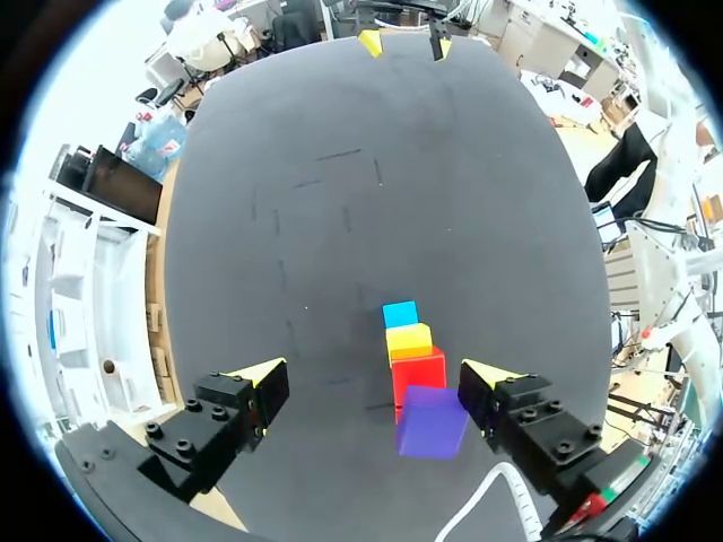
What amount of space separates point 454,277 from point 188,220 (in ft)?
1.255

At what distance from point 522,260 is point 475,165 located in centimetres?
13.6

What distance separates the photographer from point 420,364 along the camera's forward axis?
0.413ft

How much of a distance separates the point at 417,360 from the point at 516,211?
244 mm

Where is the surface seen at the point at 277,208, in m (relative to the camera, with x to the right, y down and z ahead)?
(-0.118, -0.084, 0.270)

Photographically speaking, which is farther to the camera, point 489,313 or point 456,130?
point 456,130

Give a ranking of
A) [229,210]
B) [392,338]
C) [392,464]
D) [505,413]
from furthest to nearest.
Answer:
[229,210] → [392,464] → [392,338] → [505,413]

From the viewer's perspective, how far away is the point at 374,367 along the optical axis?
242 millimetres

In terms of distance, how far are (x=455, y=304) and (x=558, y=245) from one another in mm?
178

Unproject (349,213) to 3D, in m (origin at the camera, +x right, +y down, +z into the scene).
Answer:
(-0.026, -0.071, 0.264)

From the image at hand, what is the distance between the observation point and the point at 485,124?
0.904ft

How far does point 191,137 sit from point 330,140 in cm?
31.3

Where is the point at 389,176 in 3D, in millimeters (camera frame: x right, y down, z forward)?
(20, -120, 269)

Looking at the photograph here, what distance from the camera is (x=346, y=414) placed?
23.5 centimetres

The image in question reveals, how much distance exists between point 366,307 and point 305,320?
0.226 feet

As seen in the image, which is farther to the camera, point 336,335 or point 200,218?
point 200,218

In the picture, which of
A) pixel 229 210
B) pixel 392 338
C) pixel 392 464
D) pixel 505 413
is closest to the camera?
pixel 505 413

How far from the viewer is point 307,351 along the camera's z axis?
0.246m

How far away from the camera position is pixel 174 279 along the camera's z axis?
0.264 m

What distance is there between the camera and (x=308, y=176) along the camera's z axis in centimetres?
27.3

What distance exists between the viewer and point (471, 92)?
0.286 meters

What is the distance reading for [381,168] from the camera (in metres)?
0.271
